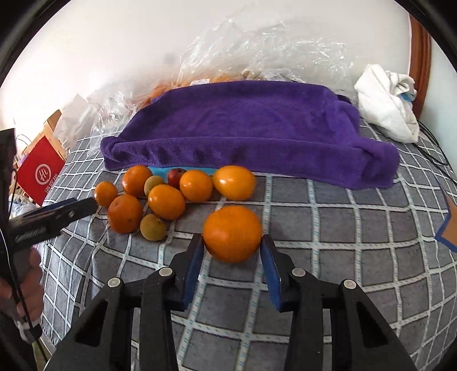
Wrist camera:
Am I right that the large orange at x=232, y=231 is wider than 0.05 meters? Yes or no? No.
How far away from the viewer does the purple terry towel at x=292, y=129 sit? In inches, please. 8.4 inches.
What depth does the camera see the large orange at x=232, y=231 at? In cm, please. 10.2 centimeters.
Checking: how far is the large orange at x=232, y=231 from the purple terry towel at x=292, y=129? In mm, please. 174 millimeters.
